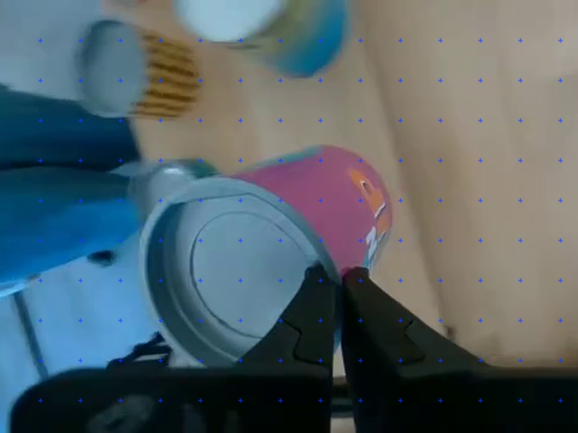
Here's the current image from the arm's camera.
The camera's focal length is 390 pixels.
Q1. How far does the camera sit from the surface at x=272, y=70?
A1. 27.7 cm

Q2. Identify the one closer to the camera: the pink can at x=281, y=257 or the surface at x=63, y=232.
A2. the pink can at x=281, y=257

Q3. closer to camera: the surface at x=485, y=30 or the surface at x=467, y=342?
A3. the surface at x=485, y=30

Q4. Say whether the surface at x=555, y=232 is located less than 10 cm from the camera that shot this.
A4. nope

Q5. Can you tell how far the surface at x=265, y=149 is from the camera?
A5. 29.0 cm

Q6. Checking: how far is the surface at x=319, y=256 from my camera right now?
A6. 9.7 cm

